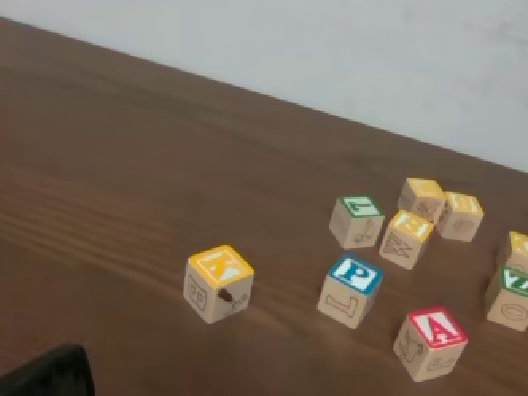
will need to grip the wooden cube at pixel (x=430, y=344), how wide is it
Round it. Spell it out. four centimetres
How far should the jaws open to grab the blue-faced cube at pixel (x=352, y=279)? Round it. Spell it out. three centimetres
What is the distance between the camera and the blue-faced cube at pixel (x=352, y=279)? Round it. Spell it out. thirty-three centimetres
